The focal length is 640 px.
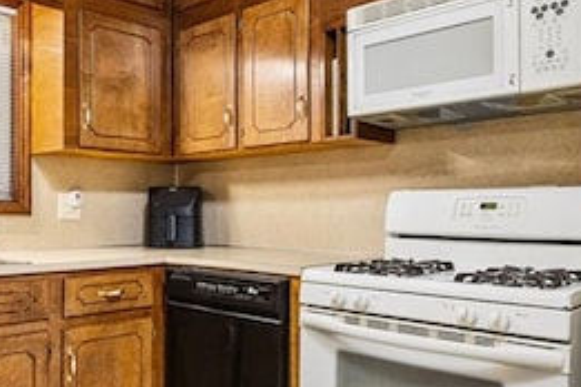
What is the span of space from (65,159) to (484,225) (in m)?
1.84

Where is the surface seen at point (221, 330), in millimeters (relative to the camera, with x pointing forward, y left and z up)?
(2420, 271, -520)

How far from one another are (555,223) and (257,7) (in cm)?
149

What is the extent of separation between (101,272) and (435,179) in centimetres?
135

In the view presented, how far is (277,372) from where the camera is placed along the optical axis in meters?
2.26

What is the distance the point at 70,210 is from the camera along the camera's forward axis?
2969mm

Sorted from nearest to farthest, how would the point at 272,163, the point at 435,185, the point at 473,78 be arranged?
the point at 473,78
the point at 435,185
the point at 272,163

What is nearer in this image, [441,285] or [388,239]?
[441,285]

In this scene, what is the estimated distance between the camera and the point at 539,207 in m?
2.28

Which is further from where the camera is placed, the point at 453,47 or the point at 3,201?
the point at 3,201

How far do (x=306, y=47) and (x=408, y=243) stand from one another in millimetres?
889

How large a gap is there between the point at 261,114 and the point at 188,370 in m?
1.14

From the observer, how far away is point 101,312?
94.7 inches

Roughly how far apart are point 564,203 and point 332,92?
912 millimetres

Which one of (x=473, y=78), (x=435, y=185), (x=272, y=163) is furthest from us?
(x=272, y=163)

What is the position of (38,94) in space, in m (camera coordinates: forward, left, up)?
(2.81, 1.16, 0.46)

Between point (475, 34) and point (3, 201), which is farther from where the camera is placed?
point (3, 201)

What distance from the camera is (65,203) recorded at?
9.69ft

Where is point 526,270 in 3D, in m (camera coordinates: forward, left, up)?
(2.14, -0.68, -0.24)

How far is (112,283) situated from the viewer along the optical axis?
245cm

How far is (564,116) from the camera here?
2444 mm

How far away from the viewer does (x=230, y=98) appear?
2978 millimetres

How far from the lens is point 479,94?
7.29ft
